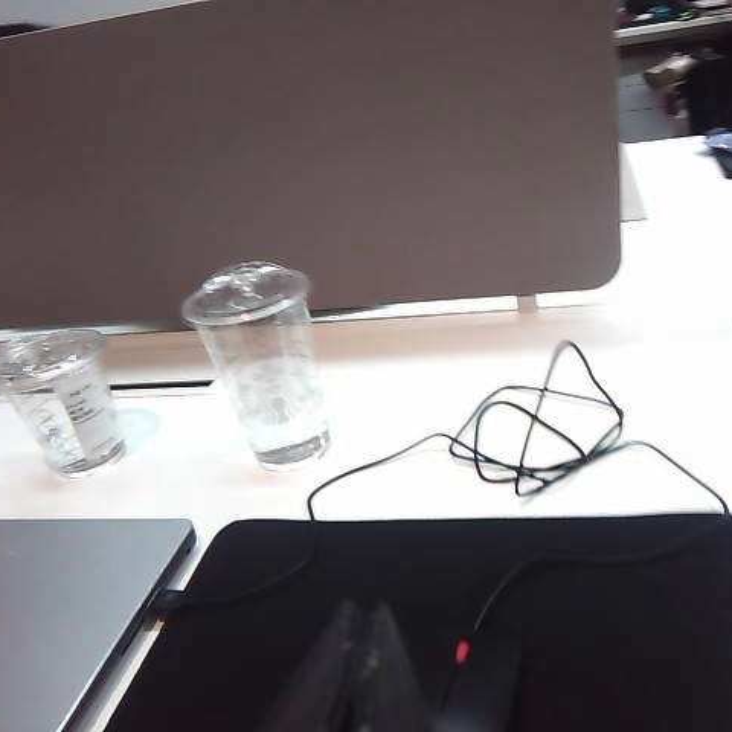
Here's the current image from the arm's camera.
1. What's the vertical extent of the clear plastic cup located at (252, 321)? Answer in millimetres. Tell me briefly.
I'd say 149 millimetres.
